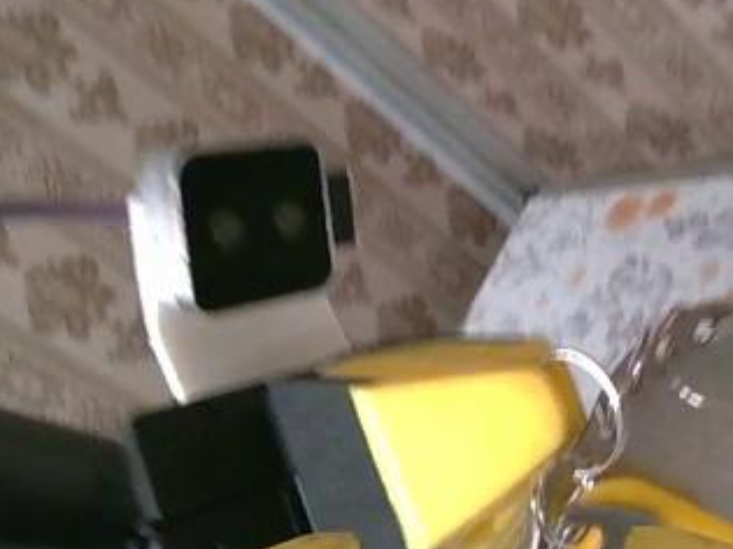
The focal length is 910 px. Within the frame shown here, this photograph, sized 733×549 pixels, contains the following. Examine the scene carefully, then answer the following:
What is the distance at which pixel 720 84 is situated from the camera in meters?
0.636

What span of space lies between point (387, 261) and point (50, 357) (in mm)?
307

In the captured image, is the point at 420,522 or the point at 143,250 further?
the point at 143,250

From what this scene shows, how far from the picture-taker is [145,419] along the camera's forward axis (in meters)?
0.207

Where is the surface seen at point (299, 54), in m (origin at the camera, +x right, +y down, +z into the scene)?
(-0.060, -0.201, 0.835)

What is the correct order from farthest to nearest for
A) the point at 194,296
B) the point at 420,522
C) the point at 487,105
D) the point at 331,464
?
the point at 487,105, the point at 194,296, the point at 331,464, the point at 420,522

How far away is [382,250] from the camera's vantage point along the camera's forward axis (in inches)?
34.53

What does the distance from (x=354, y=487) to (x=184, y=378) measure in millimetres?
69

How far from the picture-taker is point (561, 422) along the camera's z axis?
165 millimetres

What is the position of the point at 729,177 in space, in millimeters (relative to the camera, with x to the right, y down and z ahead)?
(274, -73, 658)

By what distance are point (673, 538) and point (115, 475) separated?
0.715 ft

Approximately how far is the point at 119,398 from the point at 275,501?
0.581m

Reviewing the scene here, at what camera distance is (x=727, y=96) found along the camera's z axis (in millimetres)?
642

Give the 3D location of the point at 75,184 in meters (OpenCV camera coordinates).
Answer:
(-0.229, -0.072, 0.752)

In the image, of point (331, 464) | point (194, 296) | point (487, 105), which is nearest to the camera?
point (331, 464)

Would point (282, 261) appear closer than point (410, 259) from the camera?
Yes

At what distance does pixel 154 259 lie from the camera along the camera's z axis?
0.235 metres

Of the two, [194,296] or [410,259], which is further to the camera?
[410,259]

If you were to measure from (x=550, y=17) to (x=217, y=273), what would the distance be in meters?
0.521

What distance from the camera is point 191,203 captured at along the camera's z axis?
223 millimetres

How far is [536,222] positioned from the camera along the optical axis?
2.771 feet

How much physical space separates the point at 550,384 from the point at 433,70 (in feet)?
2.328

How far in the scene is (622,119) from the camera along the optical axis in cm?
74.6
